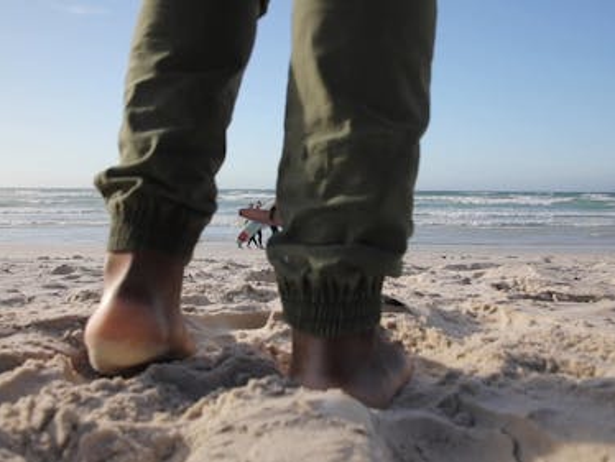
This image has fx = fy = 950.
**Question:** What is the depth value of the elastic pant cuff at pixel (331,304)? Reply in plain English.
**Answer:** The camera is 86 centimetres from the elastic pant cuff at pixel (331,304).

**Question:** Give me the range from the camera to the spot at pixel (369,122). Reply in plain English.
**Answer:** Its depth is about 84 centimetres.

**Question:** how far away is the spot at pixel (420,89) from the camera in this shot
Reply in plain English.
**Answer:** The depth is 86 centimetres.

**Question:** What's the range from the camera to the spot at pixel (212,79)? Reply in plain English.
**Answer:** Somewhere near 94 centimetres.

**Question:** Let me check the distance from the elastic pant cuff at pixel (331,304) to the spot at pixel (212,79). Reply in plain English.
**Answer:** Around 26 centimetres.

**Question:** Does the spot at pixel (321,99) fall at a range of less than 40 centimetres from the camera? Answer yes or no.
**Answer:** no

**Question:** Q: distance between the spot at pixel (321,99) and the spot at pixel (420,89)? Reply in plain English.
**Answer:** My estimate is 9 centimetres.

